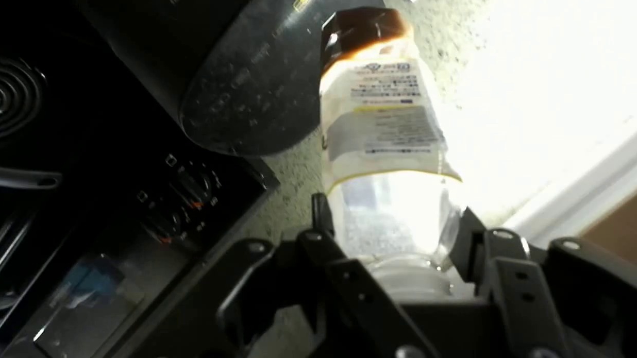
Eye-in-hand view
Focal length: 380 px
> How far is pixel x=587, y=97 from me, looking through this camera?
about 53.8 cm
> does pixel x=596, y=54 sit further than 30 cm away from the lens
yes
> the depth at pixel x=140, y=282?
about 57.0 cm
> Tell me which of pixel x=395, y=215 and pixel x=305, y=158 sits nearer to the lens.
pixel x=395, y=215
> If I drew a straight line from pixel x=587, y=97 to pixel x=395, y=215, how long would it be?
about 54.8 cm
